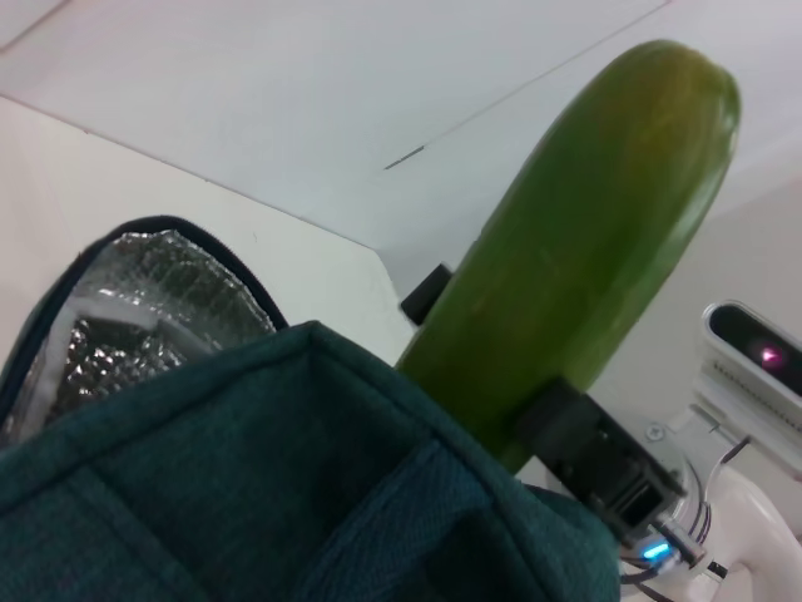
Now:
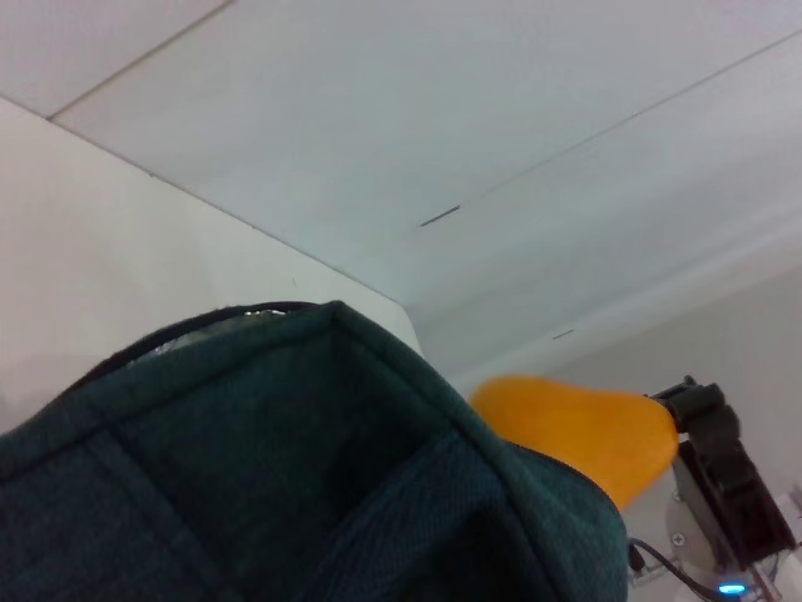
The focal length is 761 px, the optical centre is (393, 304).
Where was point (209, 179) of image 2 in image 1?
[153, 133]
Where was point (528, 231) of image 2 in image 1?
[499, 168]
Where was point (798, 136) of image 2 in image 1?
[774, 53]
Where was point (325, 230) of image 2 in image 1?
[285, 178]
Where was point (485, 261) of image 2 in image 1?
[457, 201]
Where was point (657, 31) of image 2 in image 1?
out of view
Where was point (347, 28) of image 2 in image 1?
out of view
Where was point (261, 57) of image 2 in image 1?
out of view
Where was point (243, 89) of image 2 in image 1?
[176, 35]
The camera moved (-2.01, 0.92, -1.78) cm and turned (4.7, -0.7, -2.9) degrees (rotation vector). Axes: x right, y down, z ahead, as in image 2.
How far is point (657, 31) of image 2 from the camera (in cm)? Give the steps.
Same point in image 1: out of view, so can't triangulate
Depth: about 56.6 cm
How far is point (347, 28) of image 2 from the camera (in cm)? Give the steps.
Same point in image 1: out of view, so can't triangulate
Depth: about 45.8 cm
